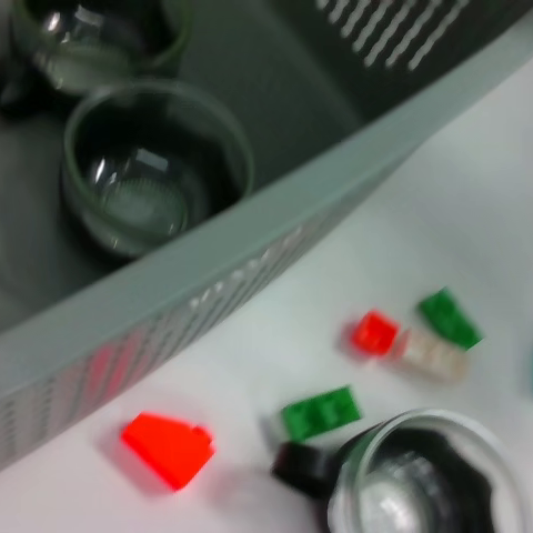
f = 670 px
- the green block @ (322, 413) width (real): 1.5 cm
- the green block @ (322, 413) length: 3.3 cm
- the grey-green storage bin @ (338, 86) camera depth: 37.7 cm
